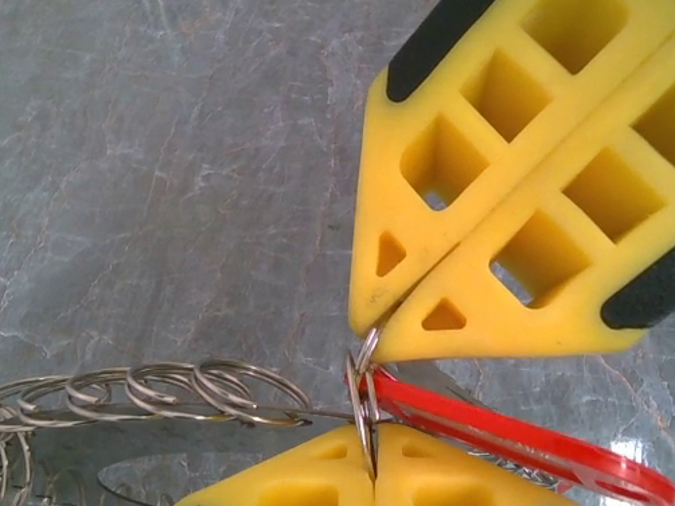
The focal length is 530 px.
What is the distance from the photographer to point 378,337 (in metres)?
0.079

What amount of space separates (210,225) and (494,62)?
0.298 m

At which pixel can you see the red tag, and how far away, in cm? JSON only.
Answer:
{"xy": [523, 439], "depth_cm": 7.0}

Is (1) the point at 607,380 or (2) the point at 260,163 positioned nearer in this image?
(1) the point at 607,380

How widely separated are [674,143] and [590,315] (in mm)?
26

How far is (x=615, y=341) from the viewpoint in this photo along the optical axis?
2.55 inches

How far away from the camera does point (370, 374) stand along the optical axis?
0.278 feet

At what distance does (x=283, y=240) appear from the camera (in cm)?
34.2

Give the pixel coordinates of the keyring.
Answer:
(93,415)

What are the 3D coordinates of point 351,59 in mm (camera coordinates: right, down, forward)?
(12, -164, 449)

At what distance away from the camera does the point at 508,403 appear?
27.9 cm

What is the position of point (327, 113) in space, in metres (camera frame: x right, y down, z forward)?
(-0.007, -0.108, 0.411)

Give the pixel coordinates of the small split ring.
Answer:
(362,390)

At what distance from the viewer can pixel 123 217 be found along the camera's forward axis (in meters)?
0.355

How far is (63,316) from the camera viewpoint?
314 millimetres

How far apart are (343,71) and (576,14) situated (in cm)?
39.0

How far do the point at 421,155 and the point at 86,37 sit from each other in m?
0.485

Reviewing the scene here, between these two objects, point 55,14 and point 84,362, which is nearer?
point 84,362

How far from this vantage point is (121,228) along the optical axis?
0.350 meters

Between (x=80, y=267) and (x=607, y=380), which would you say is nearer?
(x=607, y=380)
